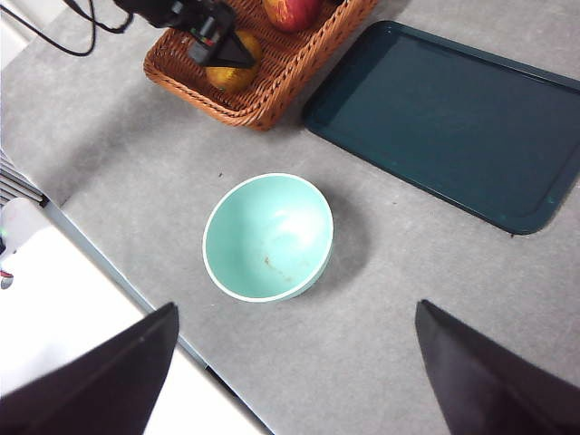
**Lateral alignment with the wicker basket at pixel [281, 88]: which direction should the gripper move?**
Left

**Tell me whether the bowl at pixel [268, 231] needs to go down or up in the image to reach the wicker basket at pixel [281, 88].**
Up

**Gripper needs to line up with the bowl at pixel [268, 231]. Right or left?**
Left

**Would the fingertips stop short of the bowl at pixel [268, 231] with the gripper advancing 8 inches? Reply YES or NO.**
YES

**gripper goes 30 inches forward, fingertips short of the wicker basket at pixel [281, 88]? Reply YES or NO.**
NO

